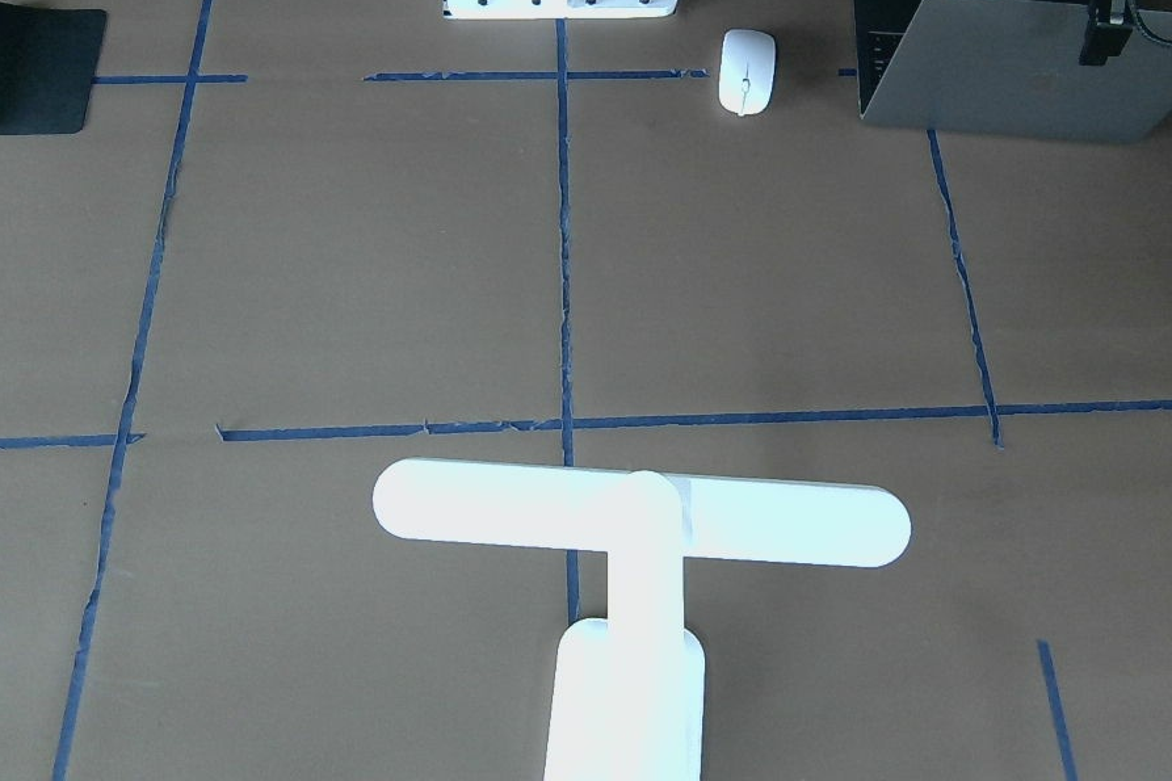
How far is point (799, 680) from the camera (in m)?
0.75
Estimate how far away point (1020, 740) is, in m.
0.73
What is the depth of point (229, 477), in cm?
80.6
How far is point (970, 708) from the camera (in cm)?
74.9
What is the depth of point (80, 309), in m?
0.86
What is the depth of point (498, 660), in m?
0.75
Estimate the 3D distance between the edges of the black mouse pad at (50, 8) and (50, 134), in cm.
16.1
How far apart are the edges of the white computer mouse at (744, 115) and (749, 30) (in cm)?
10.7
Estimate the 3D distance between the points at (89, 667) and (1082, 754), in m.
0.81
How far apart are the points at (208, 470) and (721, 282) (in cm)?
50.7
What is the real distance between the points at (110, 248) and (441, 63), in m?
0.39
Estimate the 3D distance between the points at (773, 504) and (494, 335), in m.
0.46
